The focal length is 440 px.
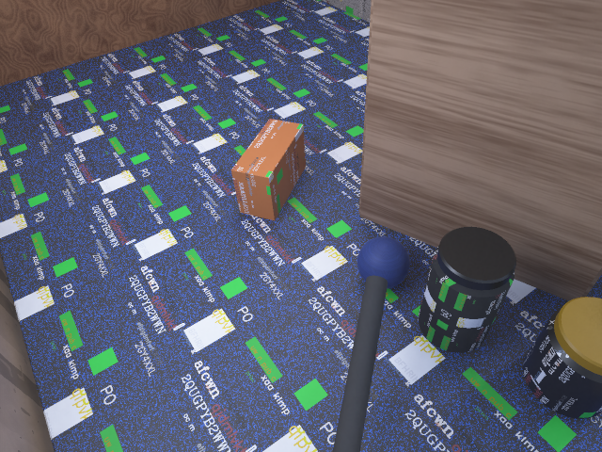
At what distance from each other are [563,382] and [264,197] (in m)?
0.423

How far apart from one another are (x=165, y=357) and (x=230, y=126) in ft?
1.583

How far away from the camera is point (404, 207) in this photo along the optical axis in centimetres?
61.0

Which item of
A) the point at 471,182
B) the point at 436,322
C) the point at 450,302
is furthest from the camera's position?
the point at 471,182

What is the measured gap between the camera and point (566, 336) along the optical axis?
0.407 meters

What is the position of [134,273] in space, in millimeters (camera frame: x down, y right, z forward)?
(66, -234, 621)

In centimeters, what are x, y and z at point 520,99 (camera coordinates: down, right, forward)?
(-12.3, 21.3, 43.0)

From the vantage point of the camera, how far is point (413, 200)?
592 mm

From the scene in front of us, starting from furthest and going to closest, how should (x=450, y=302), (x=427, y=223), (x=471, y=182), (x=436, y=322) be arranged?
1. (x=427, y=223)
2. (x=471, y=182)
3. (x=436, y=322)
4. (x=450, y=302)

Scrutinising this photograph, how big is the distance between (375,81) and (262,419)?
39.4cm

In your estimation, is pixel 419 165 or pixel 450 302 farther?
pixel 419 165

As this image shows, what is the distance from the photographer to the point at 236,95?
0.941 metres

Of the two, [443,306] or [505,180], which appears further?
[505,180]

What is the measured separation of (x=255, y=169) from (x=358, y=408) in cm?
36.4

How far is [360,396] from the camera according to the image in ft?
1.250

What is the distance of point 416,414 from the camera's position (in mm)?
468

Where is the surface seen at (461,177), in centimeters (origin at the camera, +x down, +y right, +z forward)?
(-5.7, 19.0, 52.6)

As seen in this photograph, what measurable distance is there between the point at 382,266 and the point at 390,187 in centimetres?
12.2

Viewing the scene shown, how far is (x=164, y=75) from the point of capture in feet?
3.346

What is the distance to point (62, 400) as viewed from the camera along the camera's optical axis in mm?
500

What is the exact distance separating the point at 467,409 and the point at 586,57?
1.165 ft

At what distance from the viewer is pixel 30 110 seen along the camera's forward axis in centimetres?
94.4
